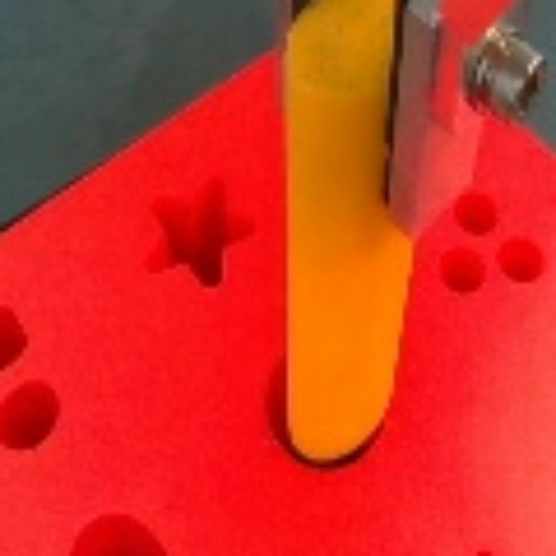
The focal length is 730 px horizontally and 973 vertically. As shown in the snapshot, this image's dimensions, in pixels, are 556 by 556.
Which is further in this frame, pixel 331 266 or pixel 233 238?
pixel 233 238

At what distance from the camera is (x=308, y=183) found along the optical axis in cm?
15.1

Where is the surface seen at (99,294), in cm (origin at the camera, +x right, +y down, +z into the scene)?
(-5.7, 0.4, 23.8)

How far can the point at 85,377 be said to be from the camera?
0.731 feet

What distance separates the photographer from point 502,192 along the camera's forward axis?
0.25m

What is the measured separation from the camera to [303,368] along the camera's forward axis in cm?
18.5

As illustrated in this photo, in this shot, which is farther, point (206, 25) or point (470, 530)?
point (206, 25)

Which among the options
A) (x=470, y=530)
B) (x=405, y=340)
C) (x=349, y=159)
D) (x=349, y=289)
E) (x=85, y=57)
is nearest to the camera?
(x=349, y=159)

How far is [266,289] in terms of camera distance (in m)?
0.23

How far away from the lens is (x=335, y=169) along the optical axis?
145 millimetres

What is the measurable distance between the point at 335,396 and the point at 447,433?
4.1cm

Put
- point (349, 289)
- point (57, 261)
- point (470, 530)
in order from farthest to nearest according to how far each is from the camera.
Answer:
point (57, 261) > point (470, 530) > point (349, 289)

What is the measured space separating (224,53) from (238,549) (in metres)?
0.21

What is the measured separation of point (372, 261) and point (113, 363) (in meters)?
0.10

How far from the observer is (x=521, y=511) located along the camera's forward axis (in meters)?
0.19

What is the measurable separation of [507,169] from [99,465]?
15.5 cm

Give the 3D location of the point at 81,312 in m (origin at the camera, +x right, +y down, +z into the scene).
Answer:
(-0.062, 0.008, 0.234)

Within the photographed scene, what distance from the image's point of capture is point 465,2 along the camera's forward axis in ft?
0.37

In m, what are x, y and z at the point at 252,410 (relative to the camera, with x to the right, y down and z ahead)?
(-0.007, 0.029, 0.214)

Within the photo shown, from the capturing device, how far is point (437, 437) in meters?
0.20

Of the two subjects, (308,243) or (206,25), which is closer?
(308,243)

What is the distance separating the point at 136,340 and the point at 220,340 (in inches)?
1.02

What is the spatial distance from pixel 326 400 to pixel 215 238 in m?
0.10
